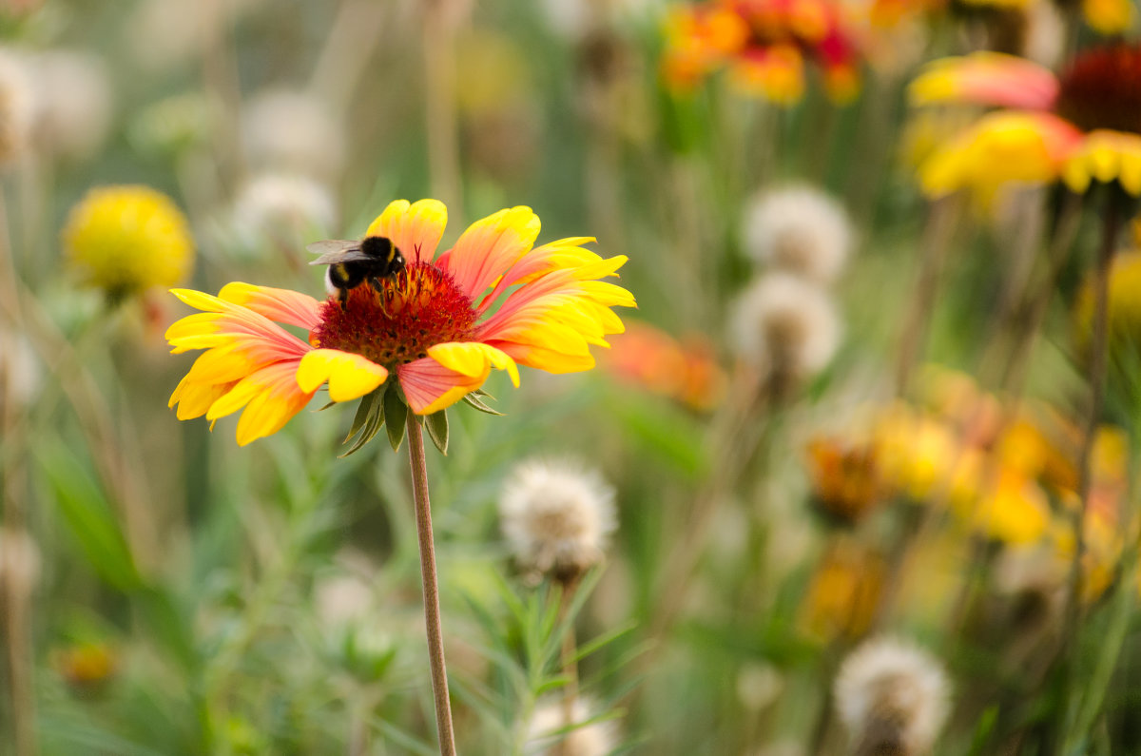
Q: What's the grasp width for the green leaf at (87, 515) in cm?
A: 1.0
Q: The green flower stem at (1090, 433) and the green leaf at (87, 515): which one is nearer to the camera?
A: green flower stem
